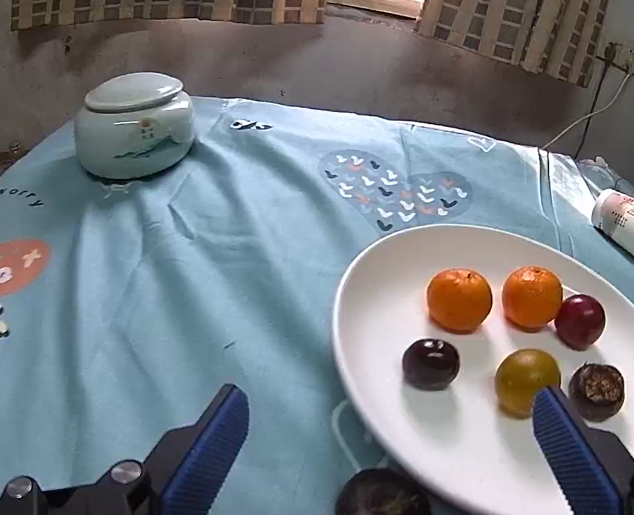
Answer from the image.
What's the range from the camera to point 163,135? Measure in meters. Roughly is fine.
Roughly 0.38m.
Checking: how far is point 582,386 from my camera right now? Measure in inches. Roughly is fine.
Roughly 8in.
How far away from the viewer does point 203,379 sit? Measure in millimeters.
The camera is 227mm from point 203,379.
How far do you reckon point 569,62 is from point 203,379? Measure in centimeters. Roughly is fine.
Straight line: 101cm.
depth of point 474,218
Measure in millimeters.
Looks like 407mm.
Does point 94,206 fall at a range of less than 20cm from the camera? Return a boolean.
False
